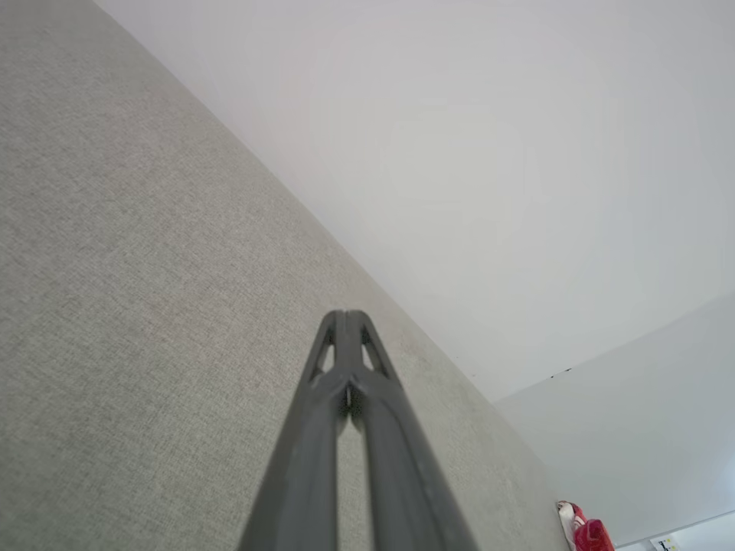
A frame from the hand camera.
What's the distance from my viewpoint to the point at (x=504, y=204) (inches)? 25.0 inches
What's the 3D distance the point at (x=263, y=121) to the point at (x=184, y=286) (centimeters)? 41.5 centimeters
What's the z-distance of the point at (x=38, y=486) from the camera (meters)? 0.134 meters
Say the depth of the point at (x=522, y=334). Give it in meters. 0.796 meters
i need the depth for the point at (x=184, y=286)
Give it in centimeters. 22.6 centimeters
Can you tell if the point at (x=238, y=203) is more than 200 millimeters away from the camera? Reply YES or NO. YES
